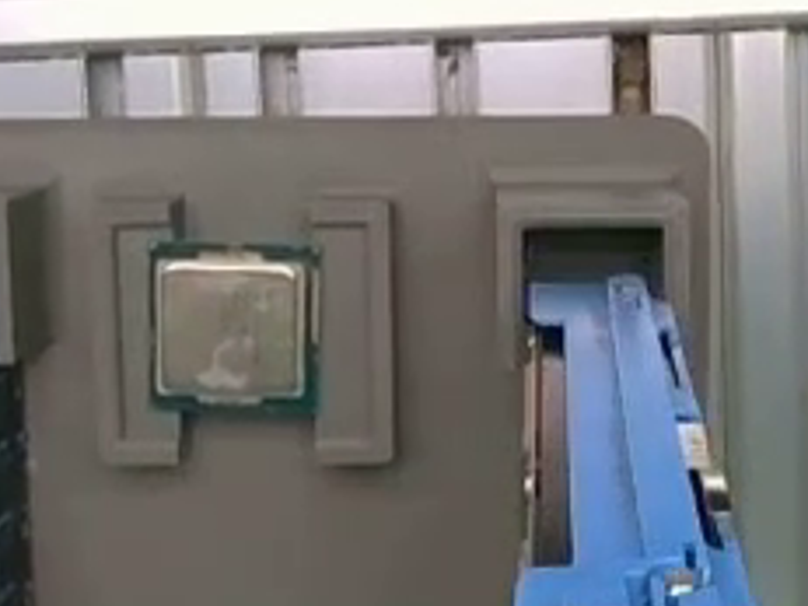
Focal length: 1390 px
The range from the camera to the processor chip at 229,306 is 29.9 cm.
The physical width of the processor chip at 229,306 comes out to 3.4 cm.
